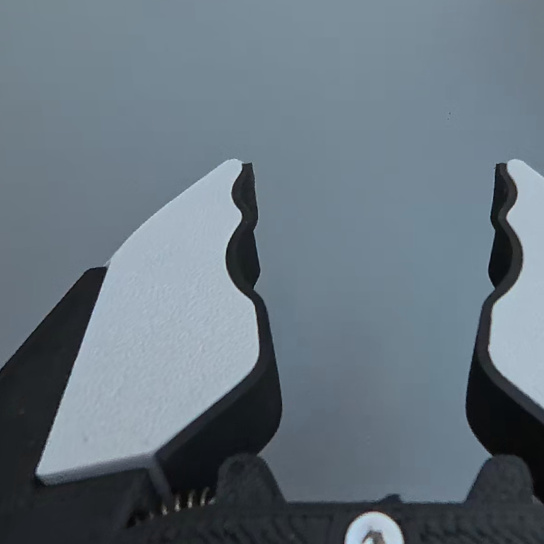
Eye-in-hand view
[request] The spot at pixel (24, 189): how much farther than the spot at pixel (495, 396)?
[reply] Approx. 0.170m.
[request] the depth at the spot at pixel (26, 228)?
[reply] Approx. 0.235m.
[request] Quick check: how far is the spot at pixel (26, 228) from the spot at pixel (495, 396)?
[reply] Approx. 0.214m.
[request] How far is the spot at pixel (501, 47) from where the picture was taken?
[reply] Approx. 0.264m.
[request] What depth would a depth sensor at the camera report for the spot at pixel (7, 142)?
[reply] Approx. 0.244m.
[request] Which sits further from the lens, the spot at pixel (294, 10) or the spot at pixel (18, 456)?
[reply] The spot at pixel (294, 10).
